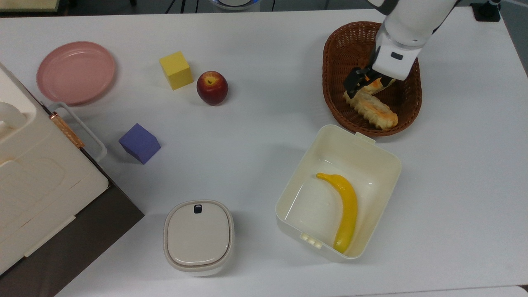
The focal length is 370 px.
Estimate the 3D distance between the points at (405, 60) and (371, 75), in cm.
11.8
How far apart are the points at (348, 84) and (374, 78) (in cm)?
5.6
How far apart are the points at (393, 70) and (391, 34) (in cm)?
6.5
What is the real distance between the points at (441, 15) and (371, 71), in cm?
19.6
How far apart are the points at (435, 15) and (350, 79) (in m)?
0.234
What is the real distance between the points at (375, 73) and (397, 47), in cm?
11.8
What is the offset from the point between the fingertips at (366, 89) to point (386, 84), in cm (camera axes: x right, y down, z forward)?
4.6, -1.1, -0.7
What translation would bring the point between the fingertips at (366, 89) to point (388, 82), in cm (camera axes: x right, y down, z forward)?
4.7, -1.3, -1.5
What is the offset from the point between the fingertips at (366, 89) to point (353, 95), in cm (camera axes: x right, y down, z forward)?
-3.9, 1.8, -3.2
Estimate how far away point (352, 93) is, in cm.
84.7
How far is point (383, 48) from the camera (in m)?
0.672
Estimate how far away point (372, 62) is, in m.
0.756
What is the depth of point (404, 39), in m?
0.652
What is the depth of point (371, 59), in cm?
75.7
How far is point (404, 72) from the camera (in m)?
0.667
